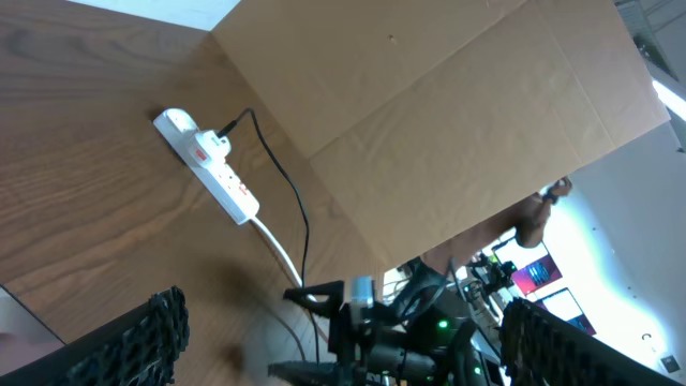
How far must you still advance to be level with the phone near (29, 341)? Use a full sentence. The approach depth from the fingertips to the phone near (29, 341) is about 0.109 m.
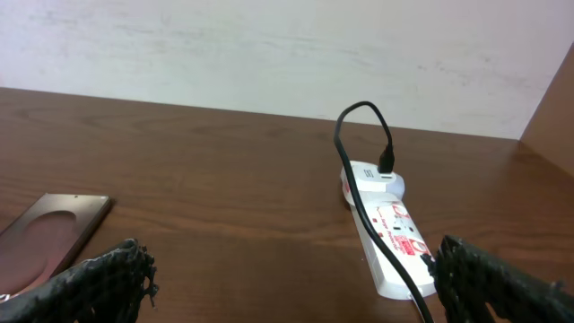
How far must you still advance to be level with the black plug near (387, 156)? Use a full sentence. The approach depth from the fingertips to the black plug near (387, 156) is about 0.242 m.
